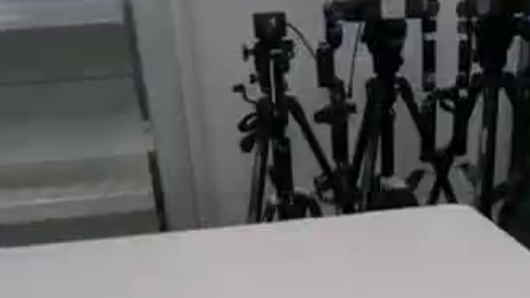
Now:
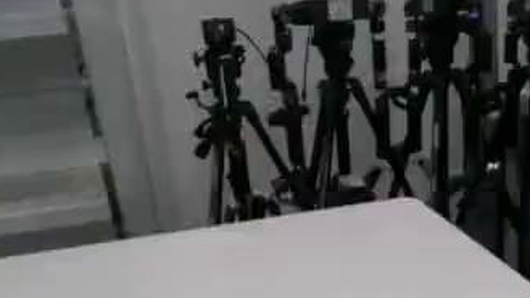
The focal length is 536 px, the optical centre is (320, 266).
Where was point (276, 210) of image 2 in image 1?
[316, 209]
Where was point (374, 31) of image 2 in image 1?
[425, 31]
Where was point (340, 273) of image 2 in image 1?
[390, 277]
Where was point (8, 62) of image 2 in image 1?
[62, 49]
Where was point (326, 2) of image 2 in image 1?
[379, 0]
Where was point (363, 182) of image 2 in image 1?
[405, 184]
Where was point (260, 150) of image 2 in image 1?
[304, 147]
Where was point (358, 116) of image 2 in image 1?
[404, 117]
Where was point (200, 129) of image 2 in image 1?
[244, 123]
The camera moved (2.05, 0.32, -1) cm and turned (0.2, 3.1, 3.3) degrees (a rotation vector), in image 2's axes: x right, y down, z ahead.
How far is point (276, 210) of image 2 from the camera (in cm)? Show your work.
In image 1: (316, 209)
Lens distortion: small
Without the rotation = (316, 209) rotated by (-0.2, -3.1, -3.3) degrees = (284, 212)
Shift in x = 284 − 276 = 8 px, too small to triangulate
Depth by eye ≈ 128.0 cm
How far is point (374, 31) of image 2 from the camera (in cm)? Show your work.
In image 1: (425, 31)
Lens distortion: small
Without the rotation = (425, 31) rotated by (-0.2, -3.1, -3.3) degrees = (382, 30)
Shift in x = 382 − 374 = 8 px, too small to triangulate
Depth by eye ≈ 132.5 cm
